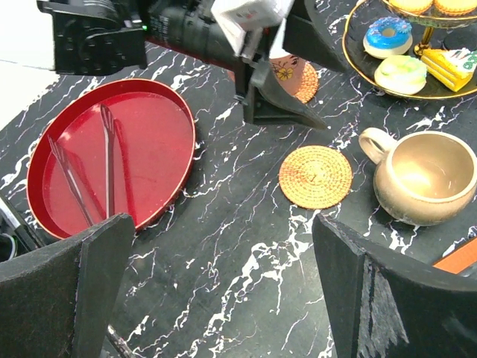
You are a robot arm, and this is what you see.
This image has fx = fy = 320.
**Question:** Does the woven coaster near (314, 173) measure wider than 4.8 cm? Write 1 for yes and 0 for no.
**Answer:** 1

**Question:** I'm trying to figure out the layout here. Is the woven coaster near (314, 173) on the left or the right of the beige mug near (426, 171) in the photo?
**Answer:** Left.

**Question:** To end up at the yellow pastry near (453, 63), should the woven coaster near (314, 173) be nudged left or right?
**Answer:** Right.

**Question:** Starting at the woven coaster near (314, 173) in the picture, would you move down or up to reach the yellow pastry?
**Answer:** Up.

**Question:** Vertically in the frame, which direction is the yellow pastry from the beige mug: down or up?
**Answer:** Up.

